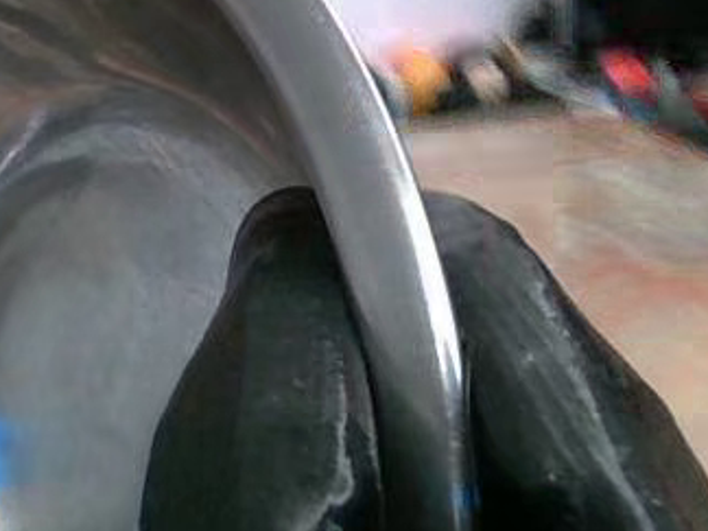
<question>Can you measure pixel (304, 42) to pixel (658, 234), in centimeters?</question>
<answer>Approximately 55.6 cm.</answer>
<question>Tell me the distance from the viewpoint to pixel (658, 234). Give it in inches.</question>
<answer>Approximately 23.3 in.</answer>
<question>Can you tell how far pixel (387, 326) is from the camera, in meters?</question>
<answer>Approximately 0.066 m.</answer>
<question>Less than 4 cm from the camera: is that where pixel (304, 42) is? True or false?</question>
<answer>False.</answer>
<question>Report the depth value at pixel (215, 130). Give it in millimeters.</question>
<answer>Approximately 122 mm.</answer>
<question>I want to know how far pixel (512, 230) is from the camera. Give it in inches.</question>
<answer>Approximately 3.1 in.</answer>
